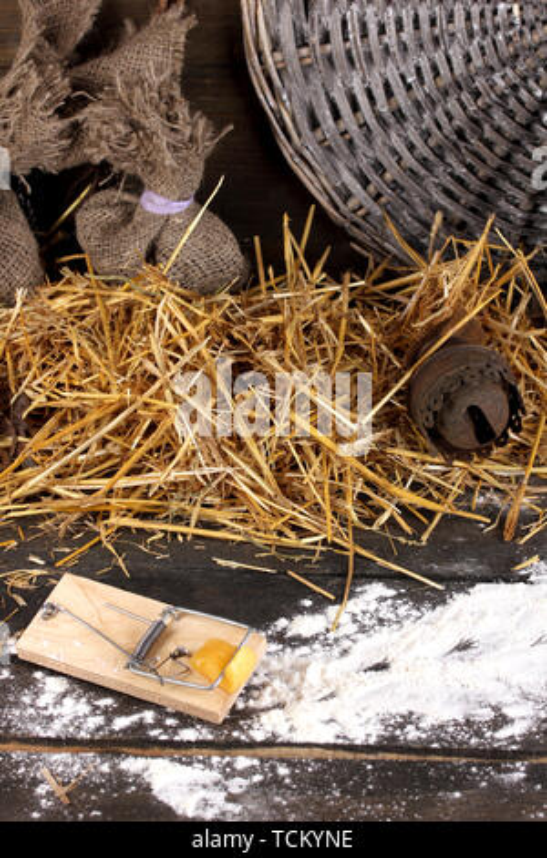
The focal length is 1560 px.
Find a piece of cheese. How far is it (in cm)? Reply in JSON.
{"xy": [219, 661], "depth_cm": 64.0}
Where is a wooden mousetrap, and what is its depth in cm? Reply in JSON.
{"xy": [143, 647], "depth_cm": 64.7}
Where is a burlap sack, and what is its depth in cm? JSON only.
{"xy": [165, 172], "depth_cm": 79.9}
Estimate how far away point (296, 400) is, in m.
0.765
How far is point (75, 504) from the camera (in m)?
0.747
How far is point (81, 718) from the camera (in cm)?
63.1
